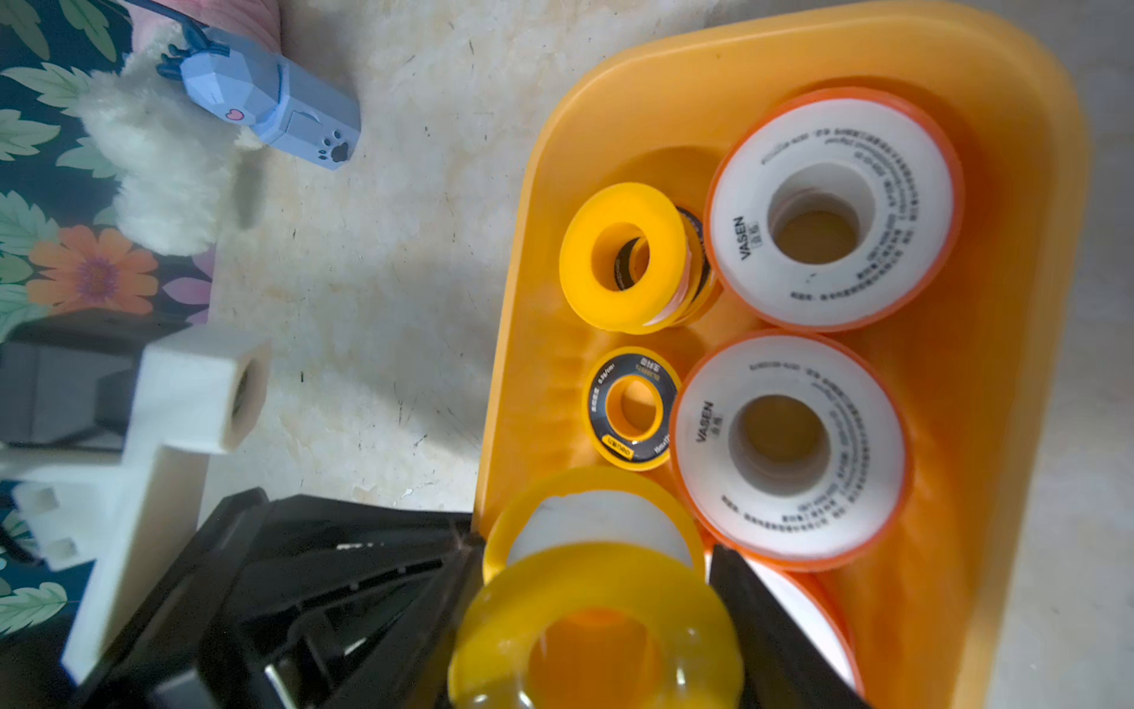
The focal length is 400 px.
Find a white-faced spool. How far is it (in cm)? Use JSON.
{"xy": [836, 195], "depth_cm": 13.9}
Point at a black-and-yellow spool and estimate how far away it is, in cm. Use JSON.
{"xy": [632, 390], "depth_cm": 19.1}
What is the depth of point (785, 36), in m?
0.12
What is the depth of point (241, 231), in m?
0.41
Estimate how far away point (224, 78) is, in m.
0.25
